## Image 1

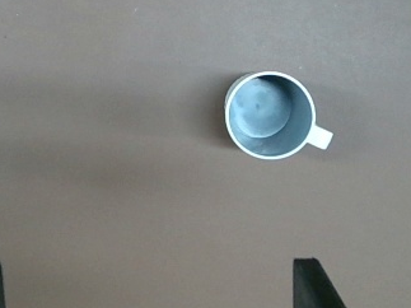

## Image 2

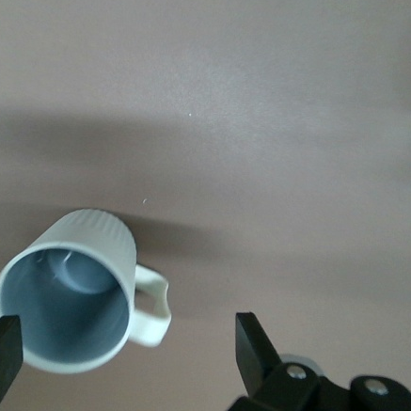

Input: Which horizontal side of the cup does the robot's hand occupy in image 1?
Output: Left
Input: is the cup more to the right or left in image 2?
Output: Left
